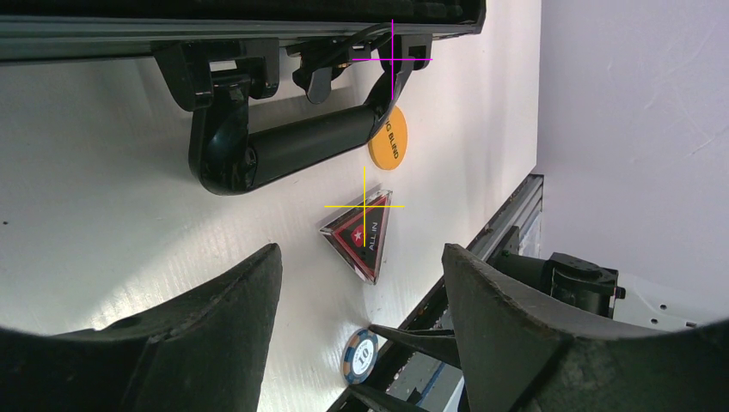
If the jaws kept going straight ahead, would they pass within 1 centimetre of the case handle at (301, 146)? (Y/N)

N

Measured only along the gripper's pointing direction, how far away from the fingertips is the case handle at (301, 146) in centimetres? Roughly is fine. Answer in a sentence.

In the pointing direction, the distance still to close between the jaws and the case handle at (301, 146) is 5 centimetres.

